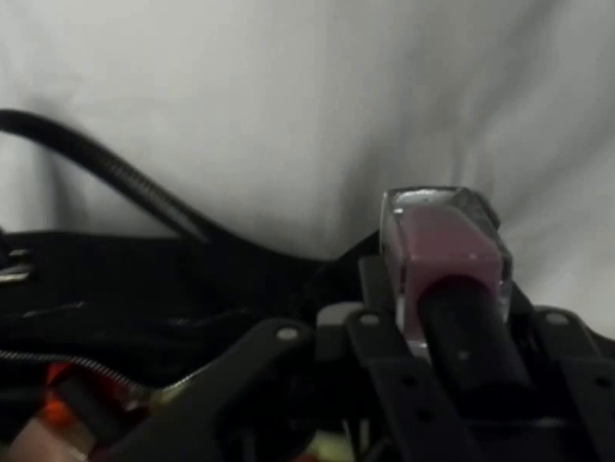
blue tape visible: No
purple bottle pixel: (450, 240)
range offset the point at (51, 101) behind the point at (432, 278): 15.1 cm
